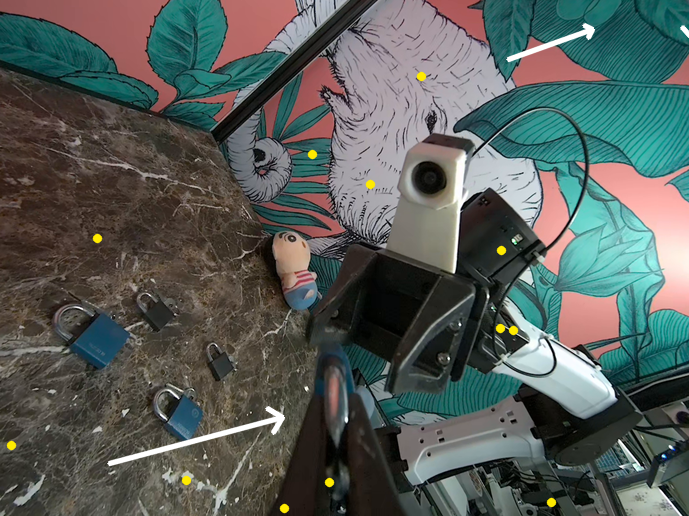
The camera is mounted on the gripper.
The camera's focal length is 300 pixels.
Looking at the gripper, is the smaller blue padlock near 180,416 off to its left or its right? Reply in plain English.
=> The side of the gripper that the smaller blue padlock near 180,416 is on is the left.
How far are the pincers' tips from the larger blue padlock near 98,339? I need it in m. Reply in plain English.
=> The gap between the jaw tips and the larger blue padlock near 98,339 is about 0.346 meters.
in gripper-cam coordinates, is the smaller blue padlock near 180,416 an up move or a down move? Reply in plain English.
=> Pointing the TCP at the smaller blue padlock near 180,416 means moving it in the image down.
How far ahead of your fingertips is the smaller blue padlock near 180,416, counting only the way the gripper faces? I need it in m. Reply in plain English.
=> The smaller blue padlock near 180,416 lies ahead of the gripper tips, along the gripper axis, by 0.174 meters.
